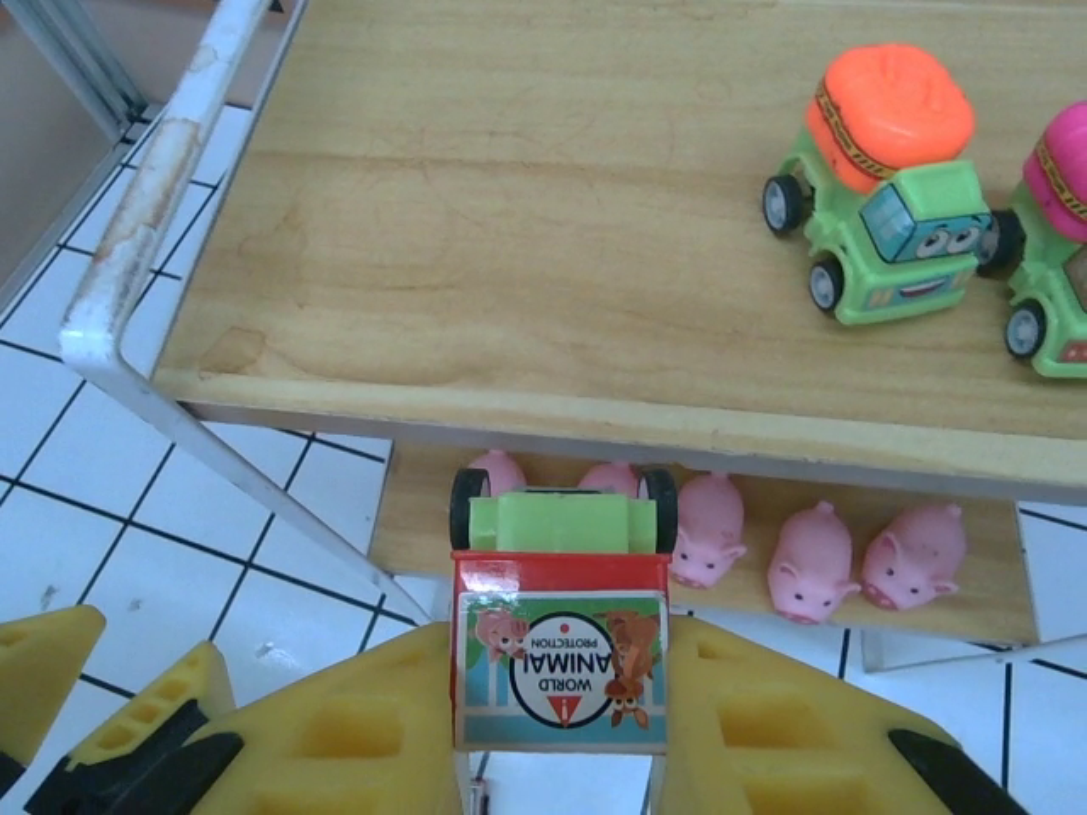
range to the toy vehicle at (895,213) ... 12.7 centimeters
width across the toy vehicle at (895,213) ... 4.3 centimeters
